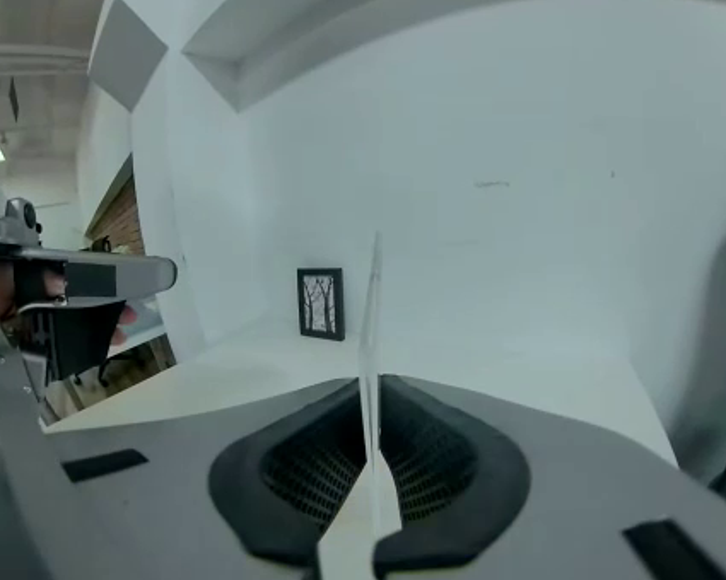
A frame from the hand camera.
Prompt: Need to know how much deeper the surface at (561, 388) is than the surface at (612, 135).
Response: 9.8 cm

Prompt: Say the depth of the surface at (400, 21).
Response: 29.6 cm

Prompt: How much distance lies between the surface at (267, 19) and the surface at (561, 388), point to point?
Response: 88.8 cm

Prompt: I'd like to know which is nearer the camera: the surface at (226, 350) or the surface at (585, 99).
Response: the surface at (585, 99)

Prompt: what is distance of the surface at (267, 19) to the camera
Response: 36.4 cm

